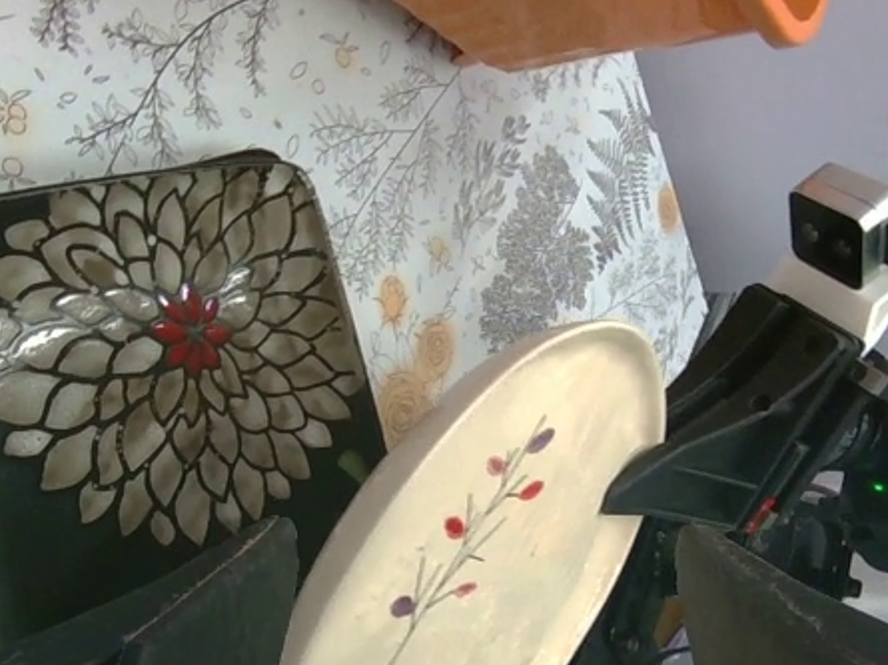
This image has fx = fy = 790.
Left or right of the gripper: the dark floral plate @ column 118, row 370?

For the dark floral plate @ column 118, row 370, it's left.

From the fingertips, how far forward (along the gripper axis) is the dark floral plate @ column 118, row 370?

It's 88 mm.

